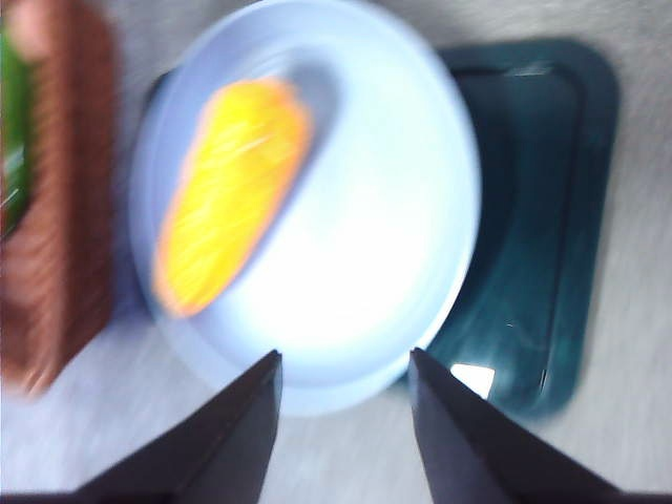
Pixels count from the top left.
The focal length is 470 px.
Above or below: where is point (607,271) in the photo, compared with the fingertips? Above.
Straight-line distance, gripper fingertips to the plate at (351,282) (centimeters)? 12 cm.
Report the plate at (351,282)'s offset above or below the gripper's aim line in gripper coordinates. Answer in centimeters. 3 cm down.
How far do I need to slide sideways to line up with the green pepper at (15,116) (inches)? 9 in left.
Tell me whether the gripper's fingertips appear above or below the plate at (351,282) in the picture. Below.
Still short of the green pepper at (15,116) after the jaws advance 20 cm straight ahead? Yes.
